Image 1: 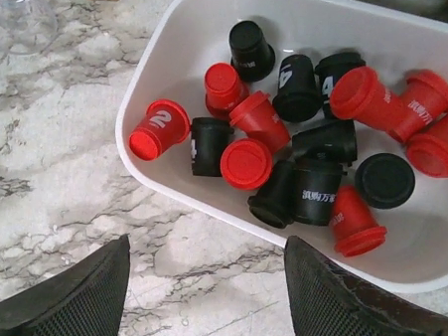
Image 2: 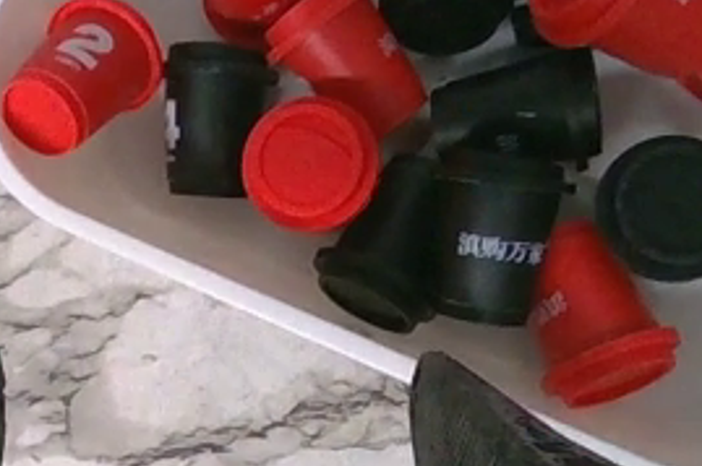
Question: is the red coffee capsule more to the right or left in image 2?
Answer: right

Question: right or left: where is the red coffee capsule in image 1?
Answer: right

